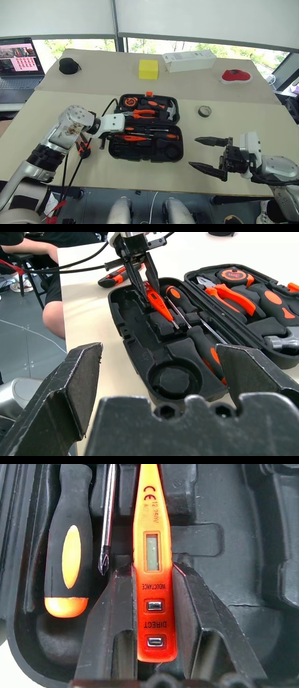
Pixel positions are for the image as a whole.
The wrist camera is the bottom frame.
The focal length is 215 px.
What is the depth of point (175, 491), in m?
0.105
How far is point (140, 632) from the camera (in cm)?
8.7
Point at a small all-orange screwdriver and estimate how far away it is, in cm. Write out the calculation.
Position in the image: (152, 552)
Opposite edges: (133, 545), (171, 544)
Size in pixels = √((171 - 133)² + (545 - 544)²) = 38 px
Physical size ≈ 1.6 cm
Distance from the camera = focal length · physical size / size in pixels = 215 · 1.6 / 38 = 9.1 cm
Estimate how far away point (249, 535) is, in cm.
11.3
